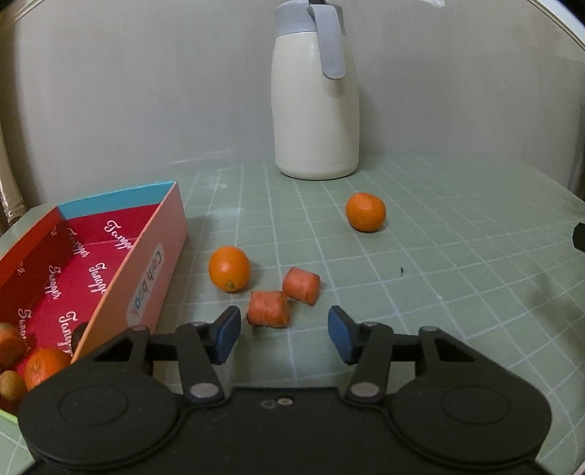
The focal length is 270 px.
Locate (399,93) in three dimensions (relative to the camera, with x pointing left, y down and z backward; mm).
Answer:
(-219, -300, -441)

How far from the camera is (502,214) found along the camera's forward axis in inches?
10.65

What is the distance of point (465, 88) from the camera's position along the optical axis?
16.87 inches

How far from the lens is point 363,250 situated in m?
0.229

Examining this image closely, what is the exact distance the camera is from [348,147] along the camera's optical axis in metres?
0.358

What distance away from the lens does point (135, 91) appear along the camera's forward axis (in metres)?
0.397

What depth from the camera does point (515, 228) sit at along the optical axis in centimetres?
24.0

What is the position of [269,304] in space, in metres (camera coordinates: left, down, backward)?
(0.010, 0.033, -0.155)

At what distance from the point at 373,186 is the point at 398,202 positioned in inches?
2.16

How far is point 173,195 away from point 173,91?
0.320 meters

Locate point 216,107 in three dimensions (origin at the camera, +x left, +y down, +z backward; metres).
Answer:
(0.126, -0.251, -0.438)

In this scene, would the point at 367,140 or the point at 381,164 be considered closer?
the point at 381,164

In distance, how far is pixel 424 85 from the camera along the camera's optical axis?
0.431 m

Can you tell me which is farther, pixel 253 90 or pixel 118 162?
pixel 118 162

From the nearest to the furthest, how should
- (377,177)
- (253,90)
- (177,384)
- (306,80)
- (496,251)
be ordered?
1. (177,384)
2. (496,251)
3. (306,80)
4. (377,177)
5. (253,90)

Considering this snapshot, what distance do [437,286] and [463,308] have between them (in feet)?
0.093

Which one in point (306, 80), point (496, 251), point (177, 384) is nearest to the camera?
point (177, 384)

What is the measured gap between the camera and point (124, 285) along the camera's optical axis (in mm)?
129

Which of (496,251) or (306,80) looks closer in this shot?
(496,251)

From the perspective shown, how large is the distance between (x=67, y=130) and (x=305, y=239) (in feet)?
1.867

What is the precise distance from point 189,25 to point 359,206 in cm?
44.5

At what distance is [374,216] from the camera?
23.7cm

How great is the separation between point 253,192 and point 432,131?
1.363 feet
